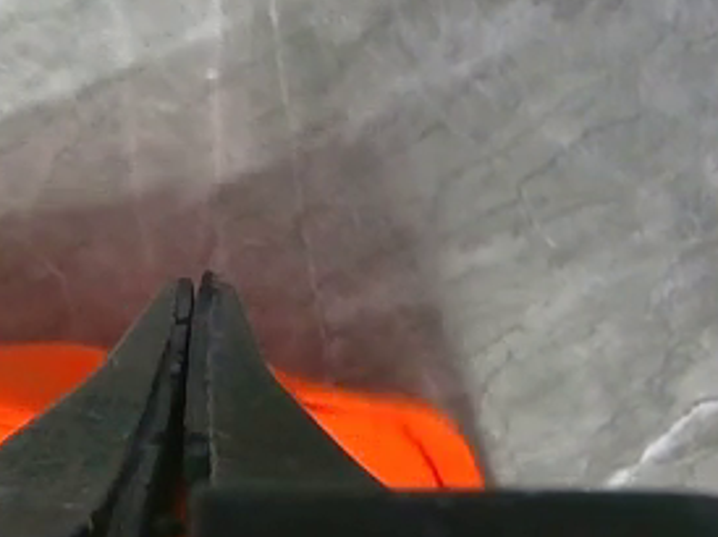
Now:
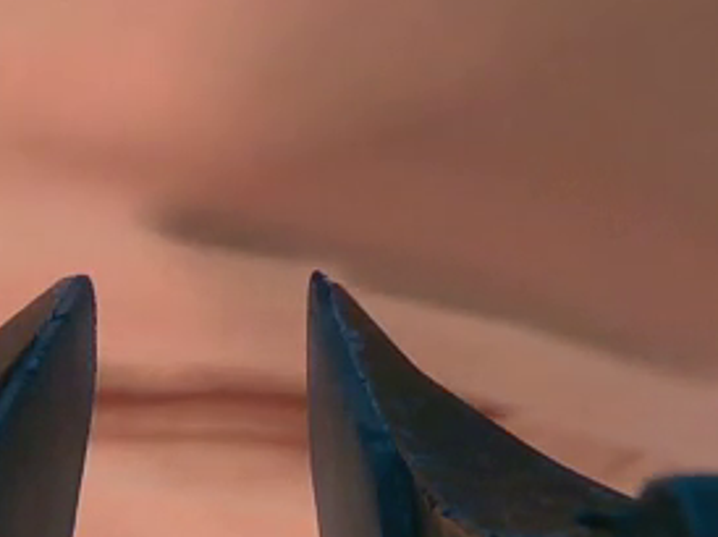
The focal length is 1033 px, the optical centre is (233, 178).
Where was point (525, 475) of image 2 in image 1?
on the gripper
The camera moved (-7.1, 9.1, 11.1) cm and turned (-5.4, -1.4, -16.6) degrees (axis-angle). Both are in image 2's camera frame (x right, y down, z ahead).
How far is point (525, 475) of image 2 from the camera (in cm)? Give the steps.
Match in image 1: it moves with the camera, so can't triangulate
Depth ≈ 7.9 cm
